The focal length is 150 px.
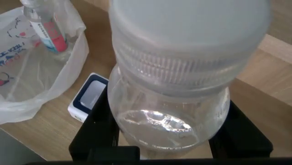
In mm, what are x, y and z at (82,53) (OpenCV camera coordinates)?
(-165, -73, 387)

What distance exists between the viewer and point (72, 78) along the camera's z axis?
1.173ft

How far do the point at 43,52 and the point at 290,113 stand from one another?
80.0cm

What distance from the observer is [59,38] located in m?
0.379

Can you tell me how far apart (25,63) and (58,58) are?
0.295 feet

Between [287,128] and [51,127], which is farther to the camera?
[287,128]

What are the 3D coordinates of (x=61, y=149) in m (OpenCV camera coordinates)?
(-0.196, 0.156, 0.344)

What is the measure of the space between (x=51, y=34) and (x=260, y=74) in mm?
587

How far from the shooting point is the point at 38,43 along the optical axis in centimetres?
45.2

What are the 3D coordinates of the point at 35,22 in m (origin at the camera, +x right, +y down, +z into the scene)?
(-0.240, -0.129, 0.319)

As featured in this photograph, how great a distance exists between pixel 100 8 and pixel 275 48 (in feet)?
1.829

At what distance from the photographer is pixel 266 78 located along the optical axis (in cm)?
44.4

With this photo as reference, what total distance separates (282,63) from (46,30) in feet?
1.953

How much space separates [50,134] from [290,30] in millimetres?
524

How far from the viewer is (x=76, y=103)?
0.337 meters

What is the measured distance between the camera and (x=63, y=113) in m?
0.379

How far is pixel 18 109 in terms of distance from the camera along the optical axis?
28.2cm

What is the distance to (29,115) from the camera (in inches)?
13.97

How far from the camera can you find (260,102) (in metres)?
0.474
